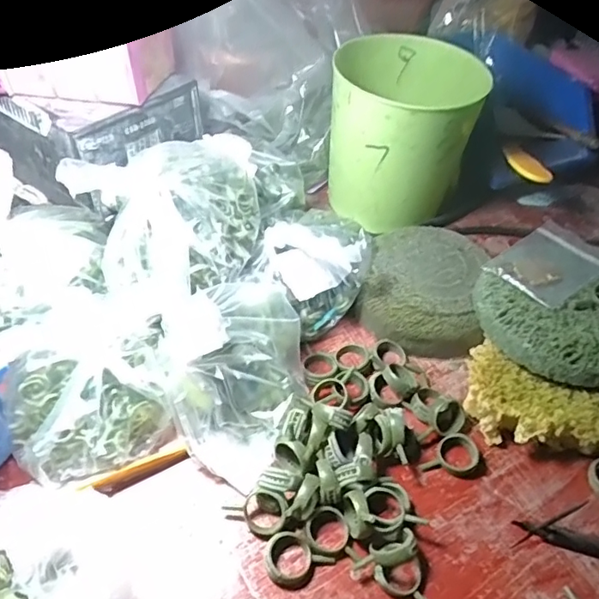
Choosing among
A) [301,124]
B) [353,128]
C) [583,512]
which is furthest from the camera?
[301,124]

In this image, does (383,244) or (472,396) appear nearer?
(472,396)

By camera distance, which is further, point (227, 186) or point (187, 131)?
point (187, 131)

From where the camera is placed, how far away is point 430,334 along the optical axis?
360 mm

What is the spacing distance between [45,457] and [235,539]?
105 millimetres

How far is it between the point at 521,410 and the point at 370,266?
13.4cm

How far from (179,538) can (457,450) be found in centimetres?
16.7

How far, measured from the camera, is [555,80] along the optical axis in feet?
1.703

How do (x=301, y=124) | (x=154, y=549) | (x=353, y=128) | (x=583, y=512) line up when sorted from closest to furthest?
(x=154, y=549), (x=583, y=512), (x=353, y=128), (x=301, y=124)

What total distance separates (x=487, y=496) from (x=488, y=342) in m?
0.089

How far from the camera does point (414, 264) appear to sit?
384mm

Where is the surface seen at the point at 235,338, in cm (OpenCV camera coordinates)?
(-3.7, 2.2, 31.8)

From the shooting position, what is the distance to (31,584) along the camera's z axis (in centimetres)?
22.4

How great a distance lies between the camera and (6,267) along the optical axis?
13.17 inches

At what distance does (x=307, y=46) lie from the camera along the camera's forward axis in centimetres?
46.0

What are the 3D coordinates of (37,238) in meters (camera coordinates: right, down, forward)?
(-0.167, -0.038, 0.352)

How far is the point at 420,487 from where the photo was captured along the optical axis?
311 mm

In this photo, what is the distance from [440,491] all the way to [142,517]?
0.165 metres

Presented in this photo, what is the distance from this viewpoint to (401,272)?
378mm

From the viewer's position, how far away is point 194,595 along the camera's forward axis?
0.269 meters

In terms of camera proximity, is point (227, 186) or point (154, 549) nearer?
point (154, 549)

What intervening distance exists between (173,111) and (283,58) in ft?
0.374

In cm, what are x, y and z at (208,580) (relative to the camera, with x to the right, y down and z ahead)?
(-4.5, 13.9, 27.4)
